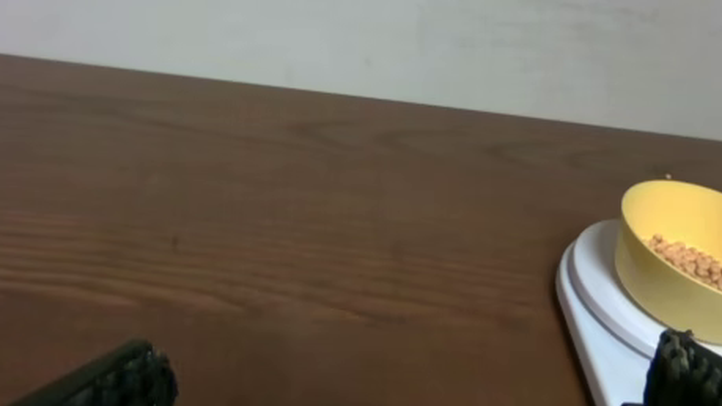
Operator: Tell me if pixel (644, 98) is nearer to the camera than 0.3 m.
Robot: No.
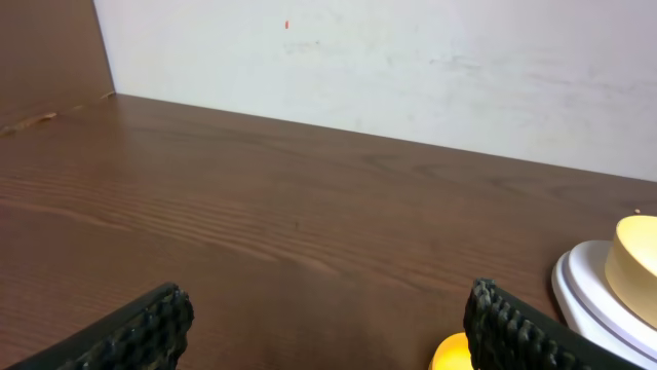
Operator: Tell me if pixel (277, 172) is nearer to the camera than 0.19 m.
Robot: No.
